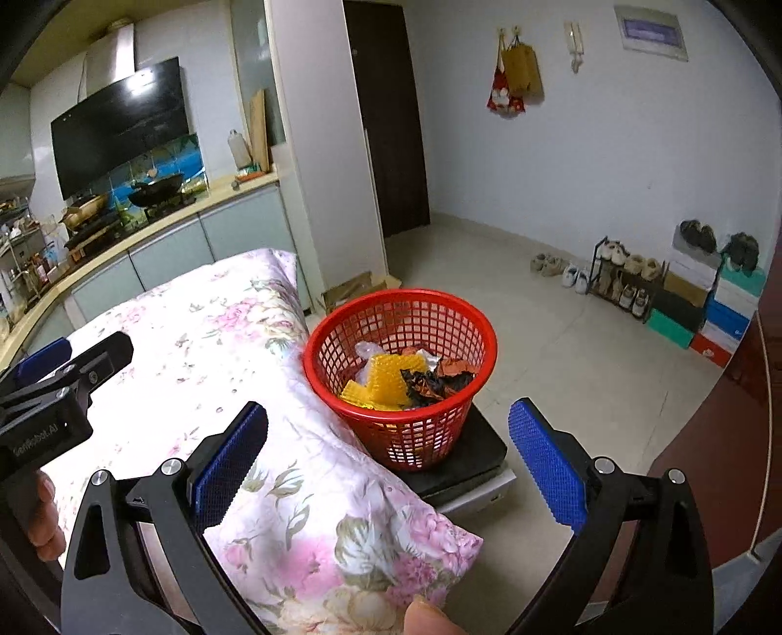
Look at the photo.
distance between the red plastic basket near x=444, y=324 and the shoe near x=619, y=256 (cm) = 141.4
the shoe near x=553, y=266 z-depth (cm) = 159.2
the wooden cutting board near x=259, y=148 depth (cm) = 111.3
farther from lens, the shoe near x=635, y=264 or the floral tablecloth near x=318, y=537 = shoe
